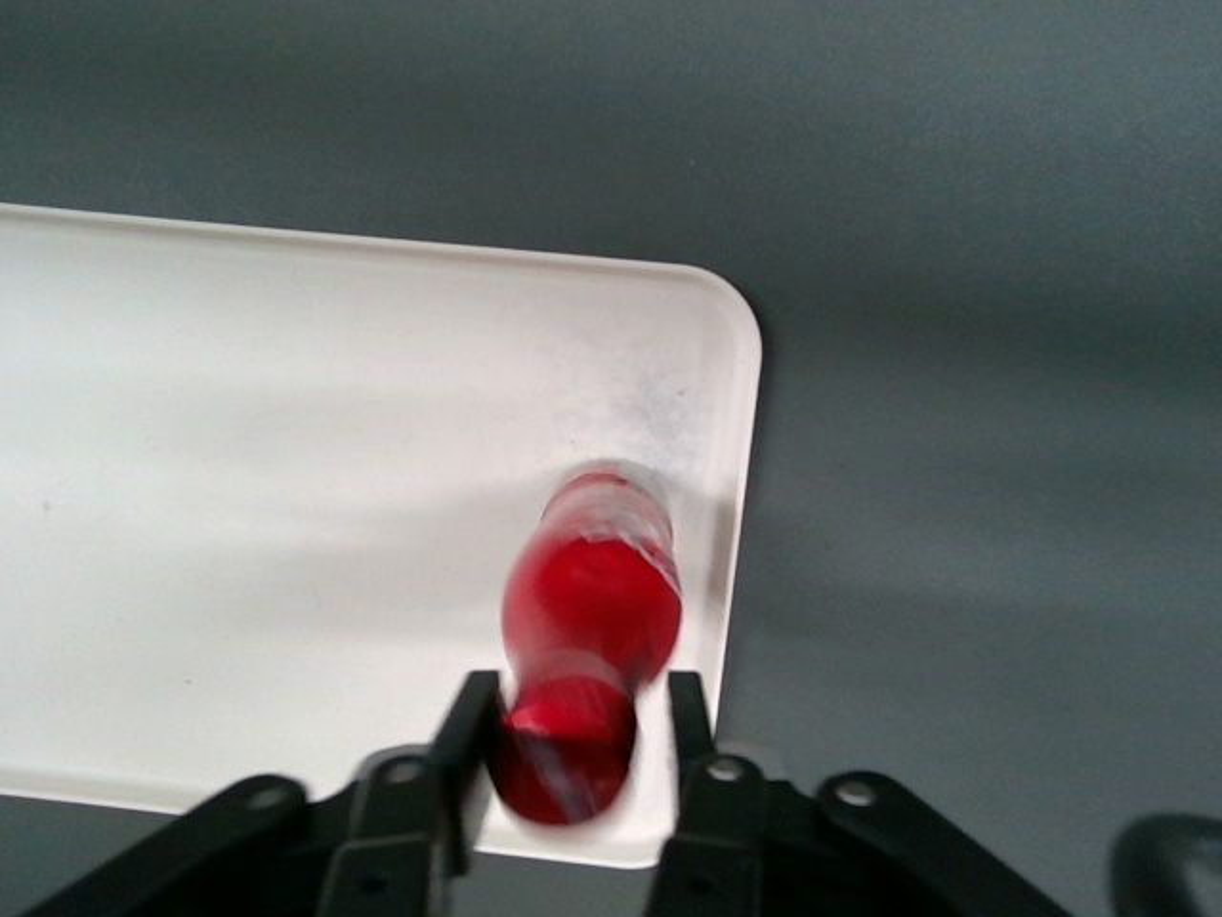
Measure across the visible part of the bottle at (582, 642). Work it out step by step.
Actual size ~ 4.5 cm
Edge pixels: (502, 637), (673, 649)
Size in pixels = sqrt((673 - 502)**2 + (649 - 637)**2) = 171 px
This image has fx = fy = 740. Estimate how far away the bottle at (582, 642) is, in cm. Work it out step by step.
Depth = focal length * actual size / size in pixels = 740 * 4.5 / 171 = 19.5 cm
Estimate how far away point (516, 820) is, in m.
0.134
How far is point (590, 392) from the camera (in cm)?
31.0
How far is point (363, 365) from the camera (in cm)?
31.3
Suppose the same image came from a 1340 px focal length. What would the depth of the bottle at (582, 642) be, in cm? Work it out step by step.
Depth = focal length * actual size / size in pixels = 1340 * 4.5 / 171 = 35.3 cm
